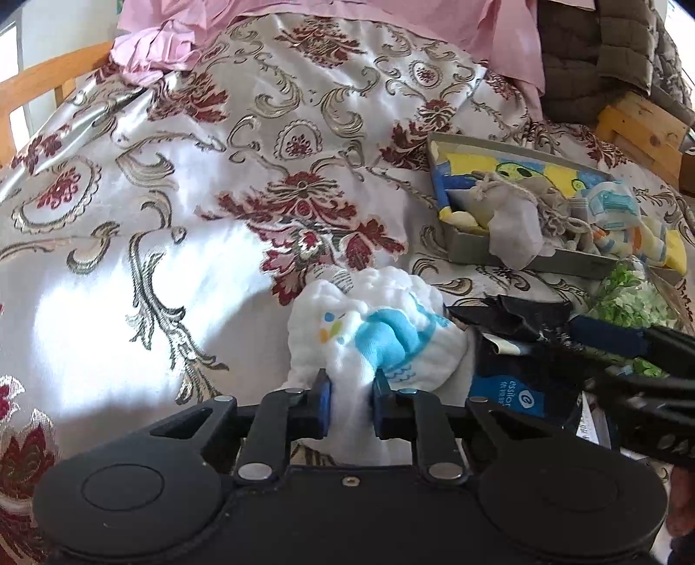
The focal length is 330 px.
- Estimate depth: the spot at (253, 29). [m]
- 0.443 metres
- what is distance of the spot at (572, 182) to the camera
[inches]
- 16.5 inches
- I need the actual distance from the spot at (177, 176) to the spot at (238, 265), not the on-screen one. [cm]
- 11.5 centimetres
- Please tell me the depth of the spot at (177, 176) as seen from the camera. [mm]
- 222 millimetres
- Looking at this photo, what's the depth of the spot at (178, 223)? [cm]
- 20.0 centimetres
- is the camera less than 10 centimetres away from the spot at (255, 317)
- no
